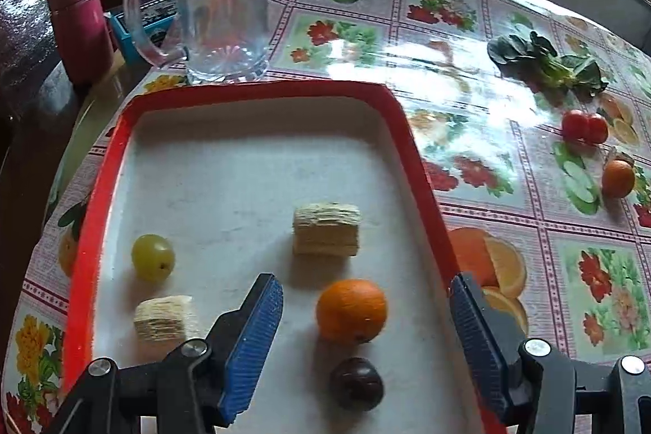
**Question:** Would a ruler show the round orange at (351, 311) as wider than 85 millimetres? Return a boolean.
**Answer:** false

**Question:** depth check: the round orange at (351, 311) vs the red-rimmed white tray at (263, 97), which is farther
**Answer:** the red-rimmed white tray

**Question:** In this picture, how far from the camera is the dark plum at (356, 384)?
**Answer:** ~0.137 metres

